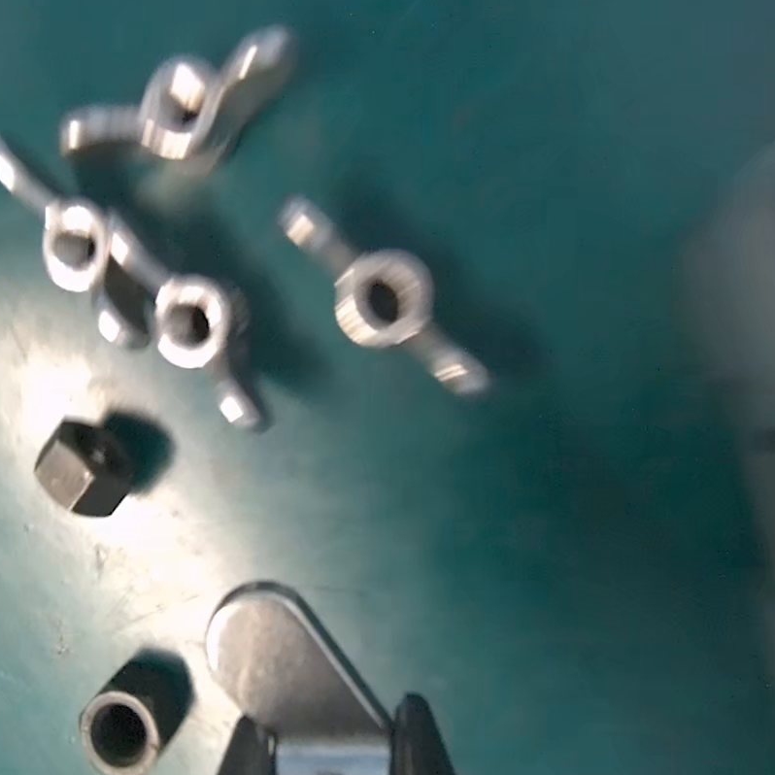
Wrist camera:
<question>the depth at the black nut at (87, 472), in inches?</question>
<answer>5.7 in</answer>
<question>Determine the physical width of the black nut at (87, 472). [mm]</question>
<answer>21 mm</answer>
